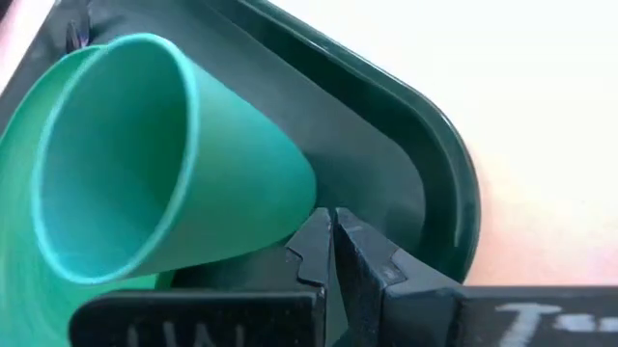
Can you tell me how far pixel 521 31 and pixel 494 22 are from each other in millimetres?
13

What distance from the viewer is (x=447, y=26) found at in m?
0.164

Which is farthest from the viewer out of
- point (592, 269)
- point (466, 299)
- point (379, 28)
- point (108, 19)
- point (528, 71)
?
point (108, 19)

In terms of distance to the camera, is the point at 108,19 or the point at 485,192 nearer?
the point at 485,192

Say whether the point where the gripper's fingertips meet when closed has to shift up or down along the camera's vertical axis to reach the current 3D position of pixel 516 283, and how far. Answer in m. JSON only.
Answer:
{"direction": "down", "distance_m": 0.028}

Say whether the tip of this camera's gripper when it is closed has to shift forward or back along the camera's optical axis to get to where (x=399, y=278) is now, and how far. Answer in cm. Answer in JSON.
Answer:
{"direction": "back", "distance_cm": 4.7}

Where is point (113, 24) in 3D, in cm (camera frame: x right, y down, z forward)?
(-19.0, -14.5, 30.5)

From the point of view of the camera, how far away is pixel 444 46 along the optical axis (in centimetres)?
16.3

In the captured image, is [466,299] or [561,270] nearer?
[466,299]

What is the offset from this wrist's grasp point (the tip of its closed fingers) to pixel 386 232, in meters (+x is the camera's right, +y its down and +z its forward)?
(0.028, 0.010, 0.041)

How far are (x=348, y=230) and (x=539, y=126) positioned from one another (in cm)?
11.1

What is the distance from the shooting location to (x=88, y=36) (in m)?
0.320

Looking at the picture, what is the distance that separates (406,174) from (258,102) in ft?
0.345

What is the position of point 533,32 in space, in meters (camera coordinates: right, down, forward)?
(0.106, -0.065, 0.145)

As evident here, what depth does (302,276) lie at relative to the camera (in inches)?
2.46

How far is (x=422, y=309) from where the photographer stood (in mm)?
47

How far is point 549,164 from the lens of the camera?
0.133m

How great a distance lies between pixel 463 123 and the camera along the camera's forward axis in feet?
0.498

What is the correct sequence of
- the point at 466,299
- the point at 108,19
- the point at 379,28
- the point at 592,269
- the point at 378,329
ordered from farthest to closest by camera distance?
the point at 108,19, the point at 379,28, the point at 592,269, the point at 378,329, the point at 466,299

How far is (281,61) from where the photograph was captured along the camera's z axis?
0.662 feet

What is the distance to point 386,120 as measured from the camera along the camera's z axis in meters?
0.161

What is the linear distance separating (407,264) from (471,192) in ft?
0.290

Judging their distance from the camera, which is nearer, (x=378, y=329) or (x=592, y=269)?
(x=378, y=329)

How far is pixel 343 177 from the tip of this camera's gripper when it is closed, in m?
0.061

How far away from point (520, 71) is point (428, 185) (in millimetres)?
68

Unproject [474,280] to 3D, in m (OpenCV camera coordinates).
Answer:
(0.074, 0.048, 0.138)
